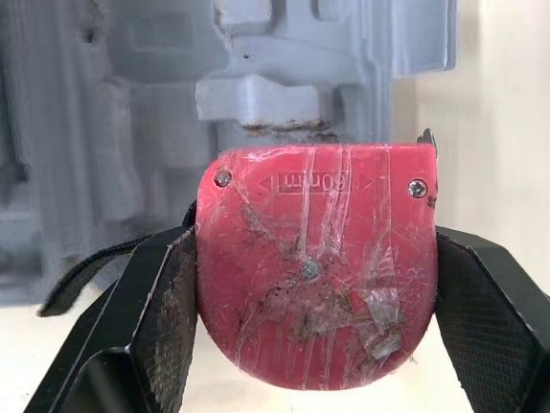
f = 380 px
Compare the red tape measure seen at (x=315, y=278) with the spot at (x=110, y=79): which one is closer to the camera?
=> The red tape measure seen at (x=315, y=278)
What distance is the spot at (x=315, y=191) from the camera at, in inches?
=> 3.4 in
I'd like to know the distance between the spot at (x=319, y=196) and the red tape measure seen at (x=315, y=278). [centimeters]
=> 1.8 cm
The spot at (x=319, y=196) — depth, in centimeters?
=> 8.5 cm
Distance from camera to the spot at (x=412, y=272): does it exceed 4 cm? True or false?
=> True
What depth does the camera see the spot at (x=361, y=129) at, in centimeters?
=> 13.2 cm
